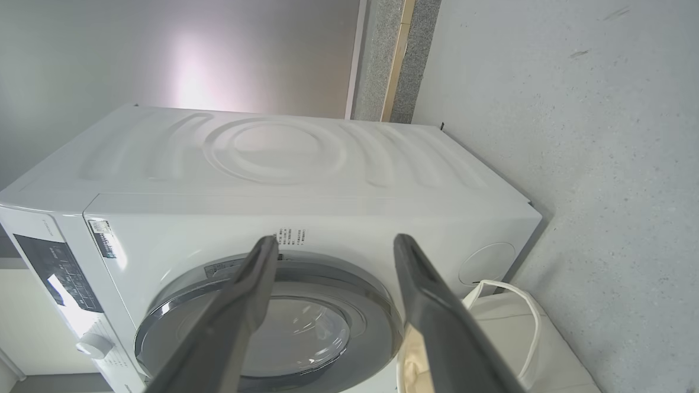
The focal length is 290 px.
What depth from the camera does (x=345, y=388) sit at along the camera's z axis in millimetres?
630

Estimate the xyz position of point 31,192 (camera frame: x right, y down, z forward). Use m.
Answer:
(-0.453, -0.006, 0.377)

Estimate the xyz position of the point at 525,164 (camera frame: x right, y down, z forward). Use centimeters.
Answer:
(34.6, -6.3, 58.7)

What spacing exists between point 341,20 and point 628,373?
50.34 inches

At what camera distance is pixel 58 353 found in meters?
1.345

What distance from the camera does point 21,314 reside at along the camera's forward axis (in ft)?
3.922

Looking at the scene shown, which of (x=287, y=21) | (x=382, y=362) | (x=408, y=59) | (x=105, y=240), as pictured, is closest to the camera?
(x=105, y=240)

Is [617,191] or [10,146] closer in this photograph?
[617,191]

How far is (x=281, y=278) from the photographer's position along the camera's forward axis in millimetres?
407

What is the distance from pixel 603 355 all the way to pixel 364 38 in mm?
1167

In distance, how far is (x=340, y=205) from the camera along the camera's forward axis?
443 mm

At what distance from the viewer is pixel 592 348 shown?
44.3 centimetres

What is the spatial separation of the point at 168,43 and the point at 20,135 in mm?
710

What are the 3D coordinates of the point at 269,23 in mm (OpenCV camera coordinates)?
(-308, -664, 1105)

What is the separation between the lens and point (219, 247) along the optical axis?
16.15 inches

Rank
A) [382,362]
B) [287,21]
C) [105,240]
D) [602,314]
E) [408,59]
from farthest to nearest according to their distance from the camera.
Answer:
[287,21], [408,59], [382,362], [602,314], [105,240]

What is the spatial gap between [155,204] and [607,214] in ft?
2.134

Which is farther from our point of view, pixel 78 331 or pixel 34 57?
pixel 34 57

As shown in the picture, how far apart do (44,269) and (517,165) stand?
33.46 inches

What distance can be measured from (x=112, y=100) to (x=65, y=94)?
6.47 inches

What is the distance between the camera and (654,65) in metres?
0.384

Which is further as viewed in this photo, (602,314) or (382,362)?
(382,362)

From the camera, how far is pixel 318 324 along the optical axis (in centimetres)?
60.4
